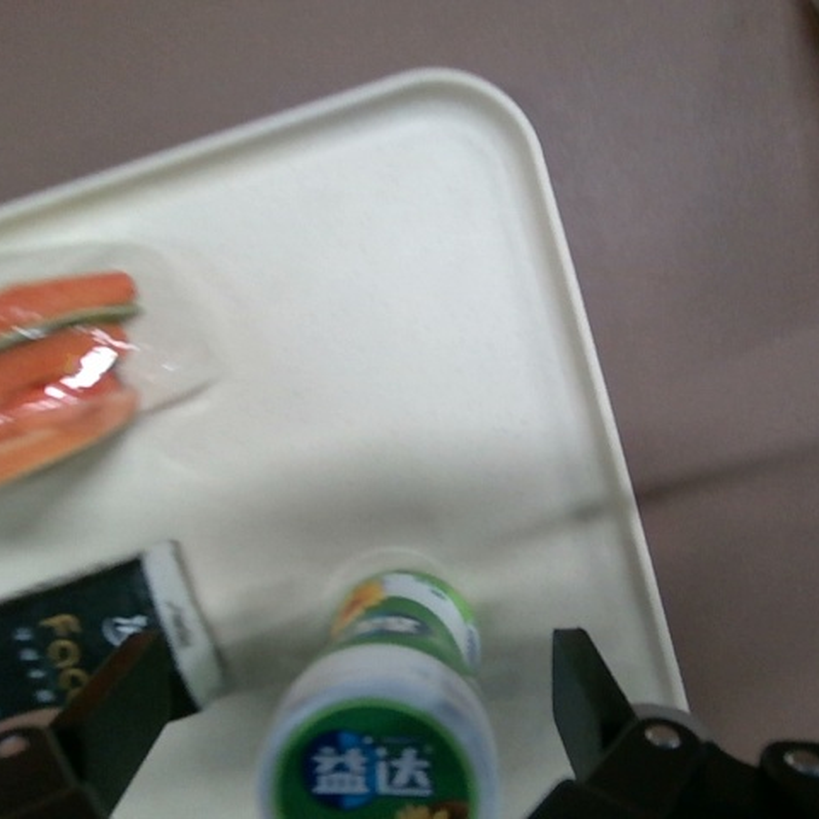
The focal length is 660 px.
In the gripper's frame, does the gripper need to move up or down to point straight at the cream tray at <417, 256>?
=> Move the gripper up.
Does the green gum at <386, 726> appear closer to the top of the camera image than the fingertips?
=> No.
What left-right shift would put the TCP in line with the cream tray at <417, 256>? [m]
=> Around 0.013m right.
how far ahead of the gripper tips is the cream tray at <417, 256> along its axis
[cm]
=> 7.5cm along the approach axis.
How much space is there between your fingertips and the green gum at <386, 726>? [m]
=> roughly 0.023m
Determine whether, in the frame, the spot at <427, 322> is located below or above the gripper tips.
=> In the frame, the spot at <427, 322> is above the gripper tips.
